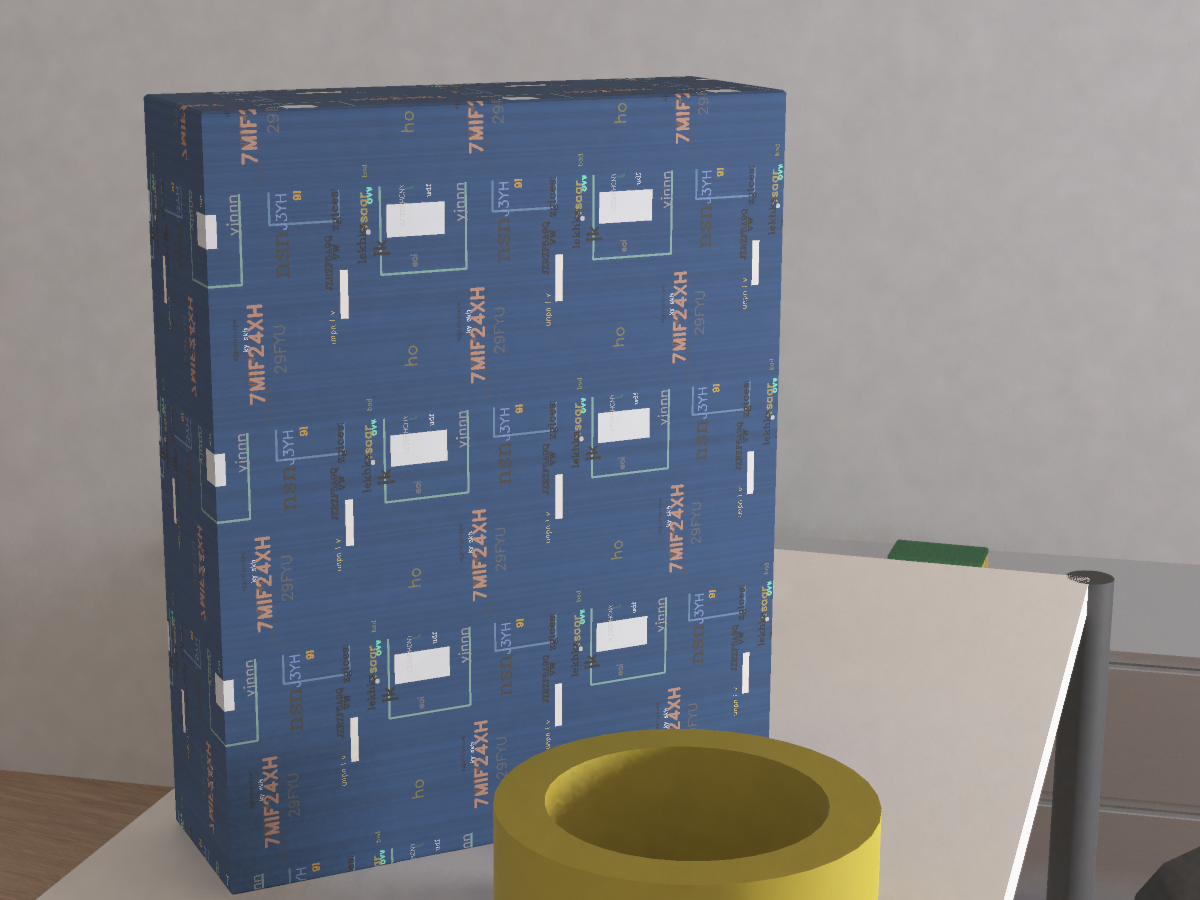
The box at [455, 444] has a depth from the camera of 2.1 ft.
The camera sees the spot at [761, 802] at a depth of 2.0 ft.
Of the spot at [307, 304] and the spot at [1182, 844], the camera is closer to the spot at [307, 304].
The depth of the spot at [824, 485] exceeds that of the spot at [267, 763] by 8.7 ft.
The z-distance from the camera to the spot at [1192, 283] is 10.1 ft.
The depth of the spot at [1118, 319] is 10.2 ft.
